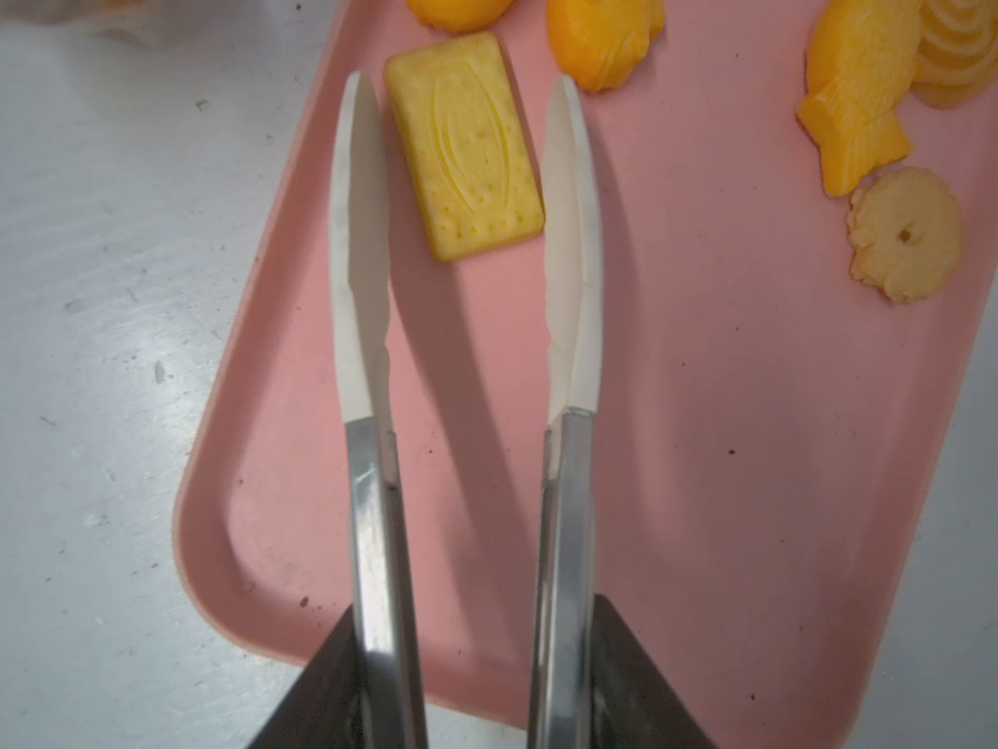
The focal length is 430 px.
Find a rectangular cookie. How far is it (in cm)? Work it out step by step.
Location: (463, 156)
Endpoints: (407, 162), (522, 130)
Size in the image = sqrt((522 - 407)^2 + (162 - 130)^2) = 119 px
Real size ≈ 3.7 cm
Distance from the camera = focal length * real size / size in the image = 430 * 3.7 / 119 = 13.4 cm
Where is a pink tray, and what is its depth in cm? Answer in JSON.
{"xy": [703, 445], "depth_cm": 14.5}
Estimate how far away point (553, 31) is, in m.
0.132
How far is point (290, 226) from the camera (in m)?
0.130
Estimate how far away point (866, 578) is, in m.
0.150
